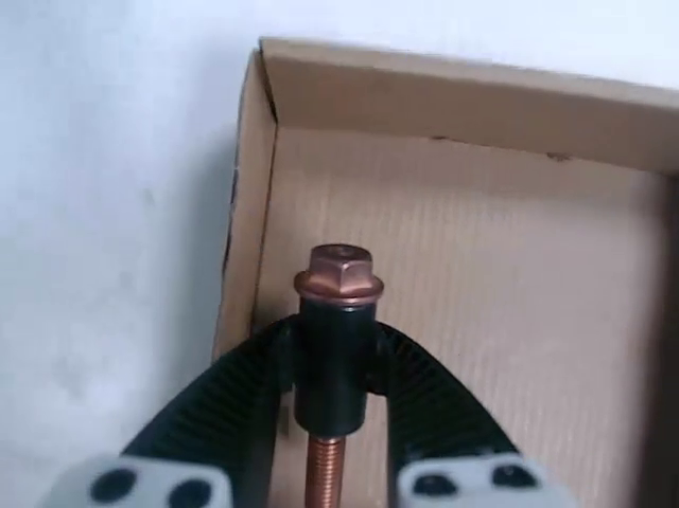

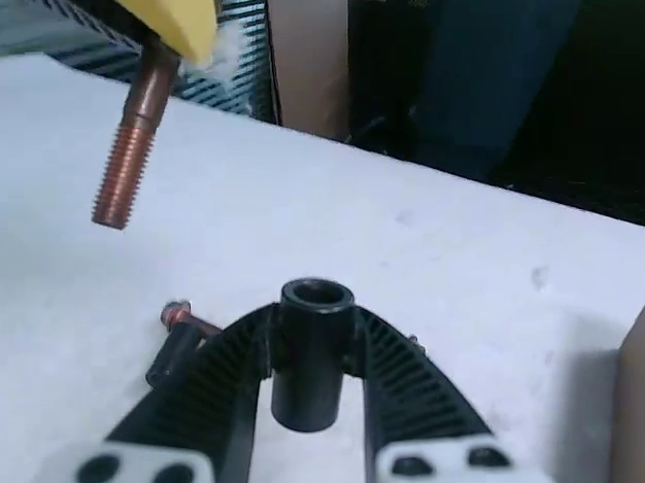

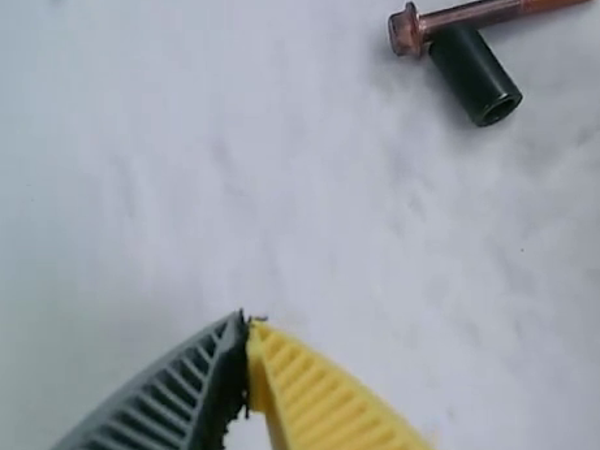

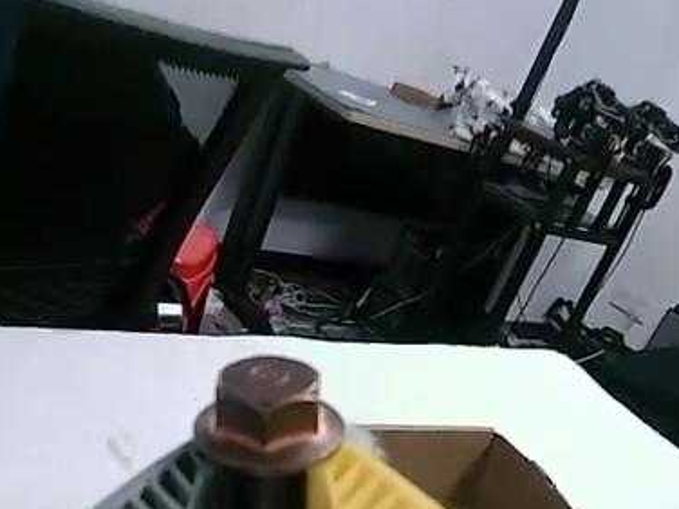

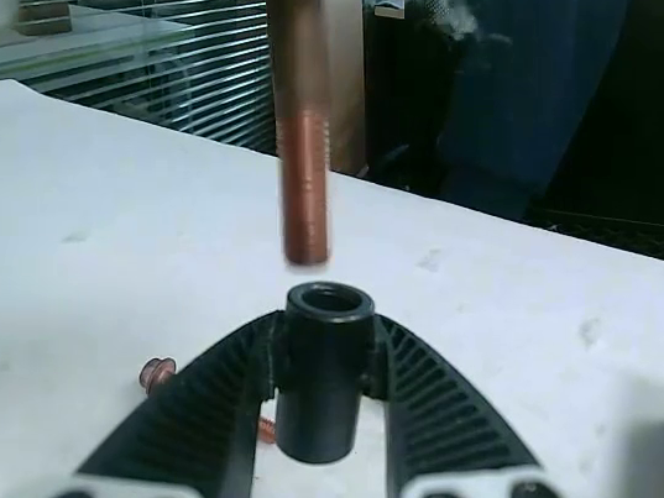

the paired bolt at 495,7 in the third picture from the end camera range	0.21 metres.
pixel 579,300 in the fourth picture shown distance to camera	2.31 metres.
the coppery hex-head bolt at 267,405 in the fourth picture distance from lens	0.11 metres.
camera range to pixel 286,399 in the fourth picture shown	0.11 metres.
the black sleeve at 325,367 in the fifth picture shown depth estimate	0.13 metres.
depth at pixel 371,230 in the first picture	0.15 metres.
